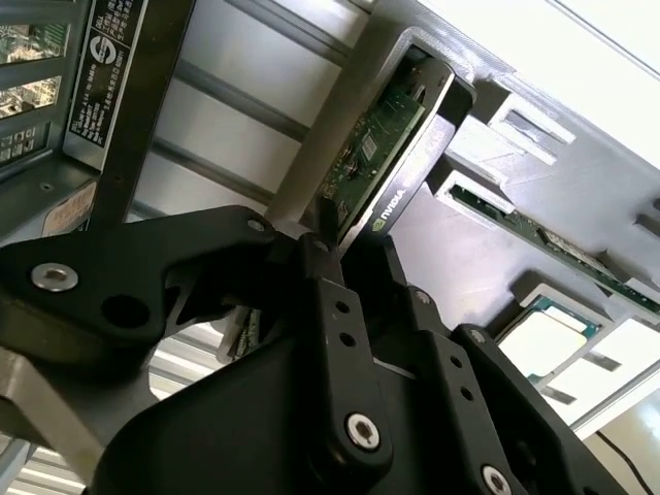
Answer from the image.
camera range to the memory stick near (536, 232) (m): 0.193
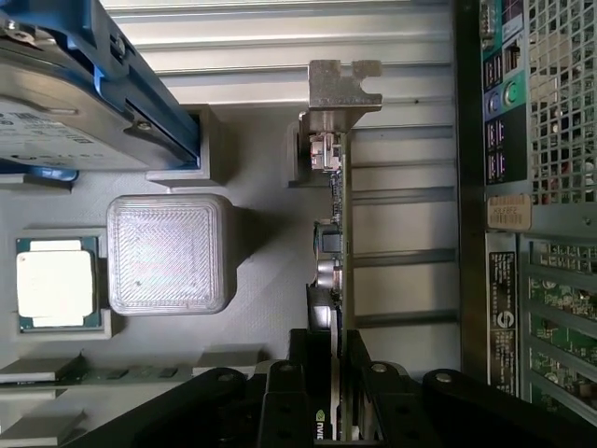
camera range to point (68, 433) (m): 0.213
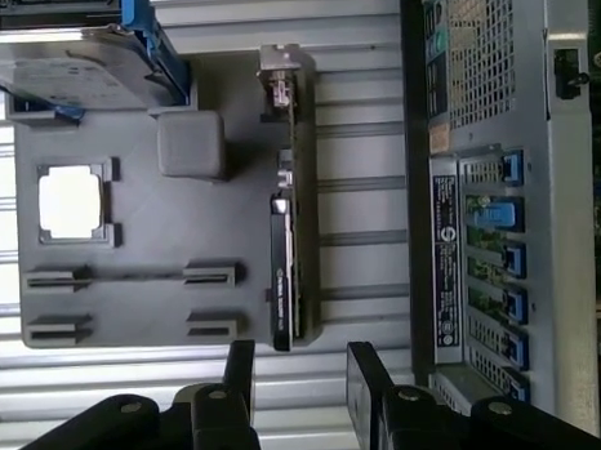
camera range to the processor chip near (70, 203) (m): 0.340
